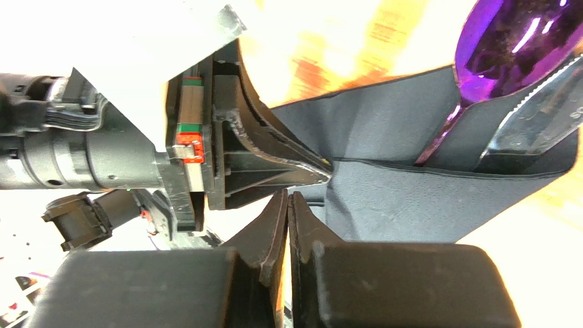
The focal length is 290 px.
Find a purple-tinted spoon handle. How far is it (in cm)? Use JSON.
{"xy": [456, 114], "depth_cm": 14.7}
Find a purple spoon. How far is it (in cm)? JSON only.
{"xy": [521, 35], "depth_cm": 11.4}
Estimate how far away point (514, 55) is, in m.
0.118
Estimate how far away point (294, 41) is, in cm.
19.6
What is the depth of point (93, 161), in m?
0.129
